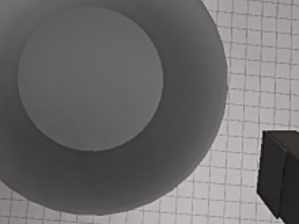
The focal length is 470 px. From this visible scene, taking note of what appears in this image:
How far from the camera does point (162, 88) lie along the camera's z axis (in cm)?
25.7

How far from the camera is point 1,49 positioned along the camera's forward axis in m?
0.23

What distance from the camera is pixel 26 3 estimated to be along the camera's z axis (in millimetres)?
237

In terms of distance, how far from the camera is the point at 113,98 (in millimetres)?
251

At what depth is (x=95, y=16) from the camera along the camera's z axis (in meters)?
0.25

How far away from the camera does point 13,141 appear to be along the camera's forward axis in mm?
231

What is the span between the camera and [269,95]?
274 millimetres

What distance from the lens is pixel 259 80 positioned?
27.3 cm
